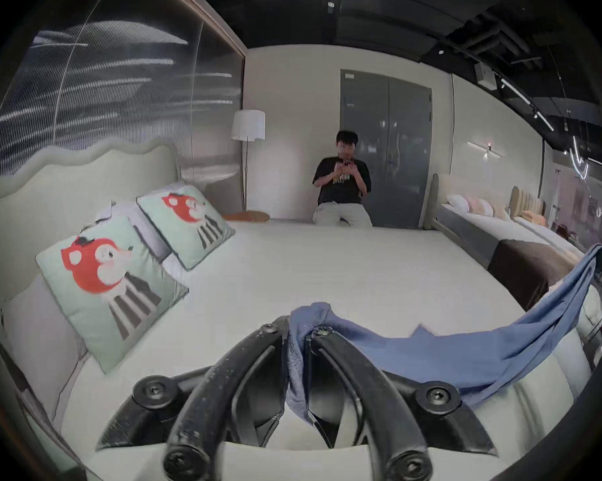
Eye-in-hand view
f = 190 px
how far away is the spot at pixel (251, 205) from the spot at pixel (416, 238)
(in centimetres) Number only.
229.0
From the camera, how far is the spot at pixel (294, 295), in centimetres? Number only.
61.2
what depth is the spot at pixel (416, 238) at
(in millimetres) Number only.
1060
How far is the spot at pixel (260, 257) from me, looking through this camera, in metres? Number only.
0.834
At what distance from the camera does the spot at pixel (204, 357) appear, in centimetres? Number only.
37.2
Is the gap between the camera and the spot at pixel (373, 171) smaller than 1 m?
no
